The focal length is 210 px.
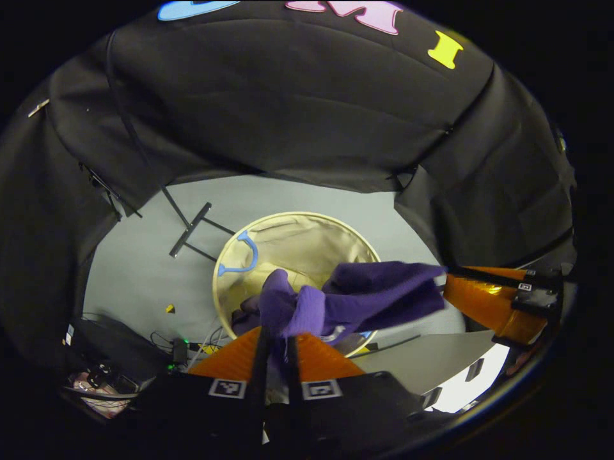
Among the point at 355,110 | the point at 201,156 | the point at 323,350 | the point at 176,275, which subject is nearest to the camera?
the point at 323,350

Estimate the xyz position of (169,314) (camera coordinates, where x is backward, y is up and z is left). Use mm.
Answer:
(-508, -320, 445)

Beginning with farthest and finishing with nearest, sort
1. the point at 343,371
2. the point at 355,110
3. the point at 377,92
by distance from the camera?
the point at 355,110, the point at 377,92, the point at 343,371

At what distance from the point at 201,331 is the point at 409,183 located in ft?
3.18

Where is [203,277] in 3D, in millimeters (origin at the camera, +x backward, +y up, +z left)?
(-601, -182, 341)

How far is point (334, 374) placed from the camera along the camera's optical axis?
73 mm

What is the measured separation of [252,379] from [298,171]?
30.23 inches

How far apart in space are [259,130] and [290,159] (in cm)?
17.2

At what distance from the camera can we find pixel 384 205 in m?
0.92

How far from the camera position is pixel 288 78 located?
420 mm

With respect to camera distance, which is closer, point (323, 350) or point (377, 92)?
point (323, 350)

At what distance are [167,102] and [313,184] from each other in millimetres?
672

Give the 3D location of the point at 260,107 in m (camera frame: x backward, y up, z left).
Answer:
(-0.509, 0.427, 0.127)

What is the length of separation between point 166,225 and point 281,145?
55.3 cm

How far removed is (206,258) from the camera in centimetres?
63.1

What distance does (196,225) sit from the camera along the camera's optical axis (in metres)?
0.67

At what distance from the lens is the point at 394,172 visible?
0.73 metres

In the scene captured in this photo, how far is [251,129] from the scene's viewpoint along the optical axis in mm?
579

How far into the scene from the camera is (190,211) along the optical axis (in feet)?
2.33

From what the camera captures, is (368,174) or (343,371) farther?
(368,174)

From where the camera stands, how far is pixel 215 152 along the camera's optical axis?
25.38 inches

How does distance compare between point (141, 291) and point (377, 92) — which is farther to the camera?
point (141, 291)

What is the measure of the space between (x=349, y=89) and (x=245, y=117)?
1.101 ft
